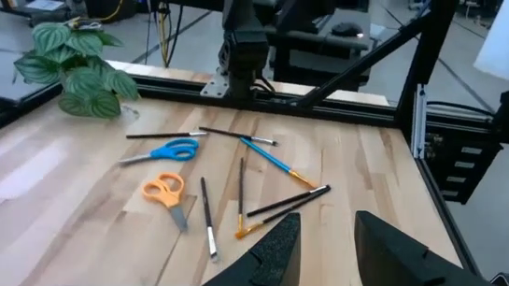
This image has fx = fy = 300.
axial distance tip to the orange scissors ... 28.0 centimeters
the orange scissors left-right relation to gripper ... left
